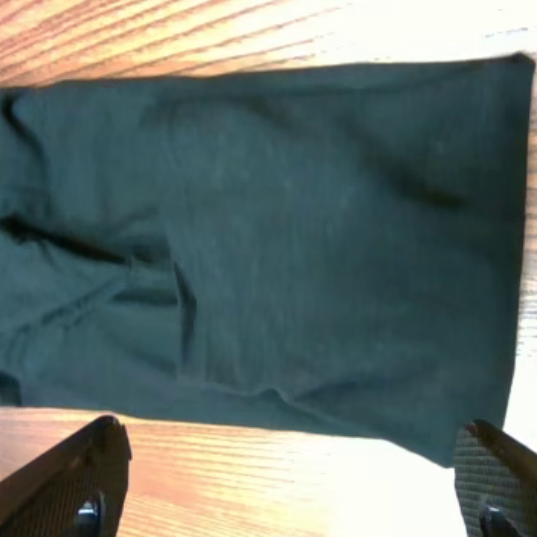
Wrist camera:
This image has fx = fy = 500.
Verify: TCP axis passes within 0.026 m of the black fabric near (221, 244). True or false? false
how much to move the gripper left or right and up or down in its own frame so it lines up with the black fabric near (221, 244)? left: 0.037 m; down: 0.028 m
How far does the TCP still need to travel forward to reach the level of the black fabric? 0.168 m
